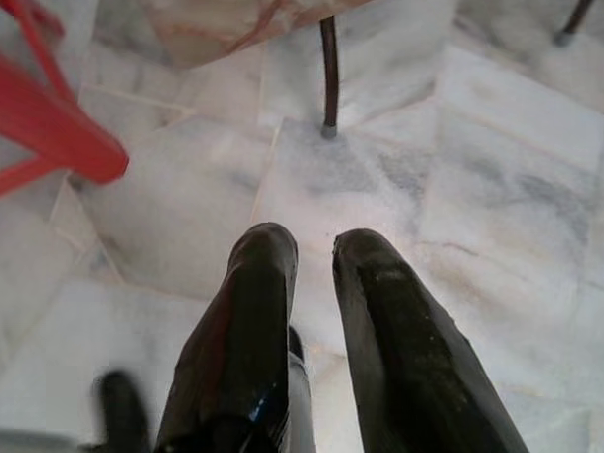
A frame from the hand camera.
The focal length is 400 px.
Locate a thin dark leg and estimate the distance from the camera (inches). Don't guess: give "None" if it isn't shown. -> (x=327, y=78), 22.5 inches
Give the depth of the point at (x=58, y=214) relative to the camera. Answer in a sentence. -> It's 25.5 inches away.
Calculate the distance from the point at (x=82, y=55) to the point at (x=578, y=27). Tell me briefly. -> Around 36.5 inches.
